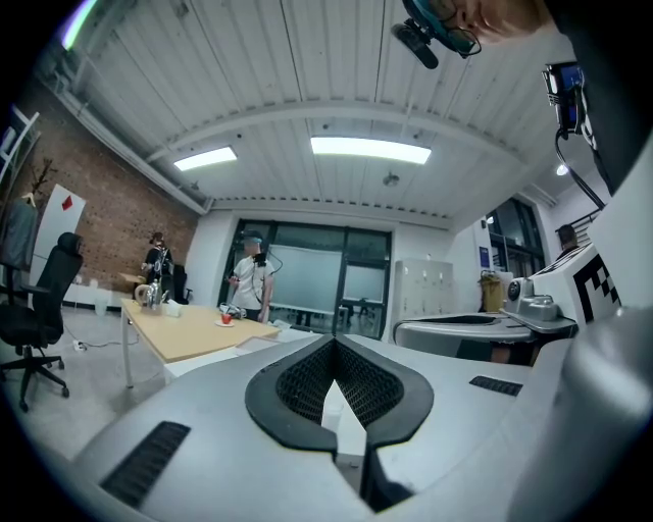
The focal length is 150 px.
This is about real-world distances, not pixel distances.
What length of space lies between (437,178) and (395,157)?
104.4 cm

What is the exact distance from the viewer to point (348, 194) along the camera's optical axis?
2593 millimetres

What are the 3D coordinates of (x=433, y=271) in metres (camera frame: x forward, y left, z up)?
(2.100, -1.562, -0.195)

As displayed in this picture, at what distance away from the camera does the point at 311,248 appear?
3.183m

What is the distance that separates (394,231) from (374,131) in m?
1.870

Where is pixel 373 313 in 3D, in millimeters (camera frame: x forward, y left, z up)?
(2762, -816, -1031)

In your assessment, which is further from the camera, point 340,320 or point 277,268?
point 277,268

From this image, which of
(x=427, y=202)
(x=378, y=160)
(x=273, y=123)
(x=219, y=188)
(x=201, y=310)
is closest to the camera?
(x=201, y=310)

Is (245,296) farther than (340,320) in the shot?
No

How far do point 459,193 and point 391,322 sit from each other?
2.371 metres

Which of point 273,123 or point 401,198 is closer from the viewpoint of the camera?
point 273,123

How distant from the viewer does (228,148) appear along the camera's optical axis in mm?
1351

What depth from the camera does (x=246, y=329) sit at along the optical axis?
40.72 inches

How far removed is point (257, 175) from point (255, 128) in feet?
3.162

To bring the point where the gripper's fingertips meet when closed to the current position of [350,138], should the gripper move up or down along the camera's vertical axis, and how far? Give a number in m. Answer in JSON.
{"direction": "up", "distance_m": 1.156}

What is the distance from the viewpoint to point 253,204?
9.952 feet

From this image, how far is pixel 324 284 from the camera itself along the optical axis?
293.7 centimetres

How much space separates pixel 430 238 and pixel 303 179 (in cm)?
257.1

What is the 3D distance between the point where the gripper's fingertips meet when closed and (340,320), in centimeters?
286.8

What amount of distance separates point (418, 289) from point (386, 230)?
4.700ft

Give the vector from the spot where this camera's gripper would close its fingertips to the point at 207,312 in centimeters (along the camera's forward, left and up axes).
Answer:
(108.1, 117.1, -45.5)

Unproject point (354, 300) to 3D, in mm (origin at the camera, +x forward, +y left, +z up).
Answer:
(2827, -450, -779)

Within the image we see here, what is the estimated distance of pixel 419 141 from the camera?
1.351 m

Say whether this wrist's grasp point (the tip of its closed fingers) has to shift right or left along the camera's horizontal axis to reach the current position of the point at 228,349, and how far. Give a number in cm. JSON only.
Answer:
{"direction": "left", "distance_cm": 52.9}

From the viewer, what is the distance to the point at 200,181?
2.447 meters

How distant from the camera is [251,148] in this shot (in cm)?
174.4

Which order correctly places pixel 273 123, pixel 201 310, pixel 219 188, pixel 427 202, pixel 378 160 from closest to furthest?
pixel 201 310 → pixel 273 123 → pixel 378 160 → pixel 427 202 → pixel 219 188
